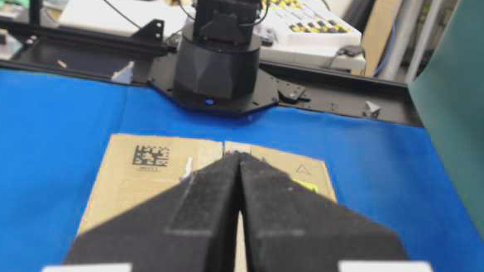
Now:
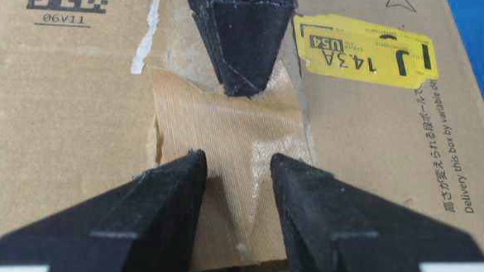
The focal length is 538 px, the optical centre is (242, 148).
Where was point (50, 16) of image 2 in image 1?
[143, 167]
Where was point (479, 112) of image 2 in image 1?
hidden
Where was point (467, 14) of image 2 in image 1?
[363, 195]
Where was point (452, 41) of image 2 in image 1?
[327, 187]
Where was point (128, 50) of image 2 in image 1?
[177, 181]
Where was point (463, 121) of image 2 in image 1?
hidden
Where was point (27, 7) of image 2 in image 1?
[132, 163]
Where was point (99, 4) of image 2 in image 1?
[164, 163]
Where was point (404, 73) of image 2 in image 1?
hidden
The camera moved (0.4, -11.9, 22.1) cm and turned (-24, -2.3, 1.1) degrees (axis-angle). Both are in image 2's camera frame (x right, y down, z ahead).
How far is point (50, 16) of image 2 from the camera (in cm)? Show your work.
Same point in image 1: (143, 167)
Lens distortion: small
Without the rotation = (143, 167) rotated by (24, 2.3, -1.1) degrees = (157, -67)
Shift in x = 157 - 50 = 107 px
Pixels from centre = 157 - 242 = -85 px
Depth = (focal length * move right - pixels from centre * move ahead) / shift = (538 * 0.4 - (-85) * 22.1) / 107 = (215.2 - (-1878.5)) / 107 = 2093.7 / 107 = 19.6 cm
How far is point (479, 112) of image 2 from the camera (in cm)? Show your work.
Same point in image 1: hidden, so can't triangulate
Depth by eye ≈ 21.0 cm
